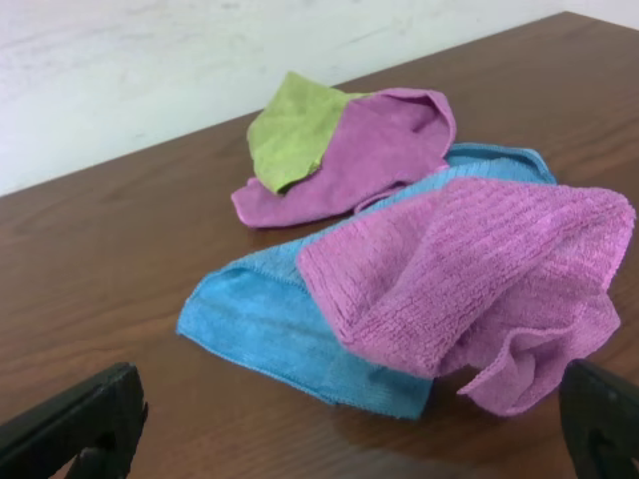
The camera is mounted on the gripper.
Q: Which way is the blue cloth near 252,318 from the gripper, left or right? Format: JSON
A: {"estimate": "left"}
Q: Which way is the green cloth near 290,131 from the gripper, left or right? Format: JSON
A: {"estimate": "left"}
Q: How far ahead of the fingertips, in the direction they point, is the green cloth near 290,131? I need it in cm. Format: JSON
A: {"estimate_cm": 37.2}
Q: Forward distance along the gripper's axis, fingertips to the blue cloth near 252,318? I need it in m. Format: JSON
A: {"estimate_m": 0.183}
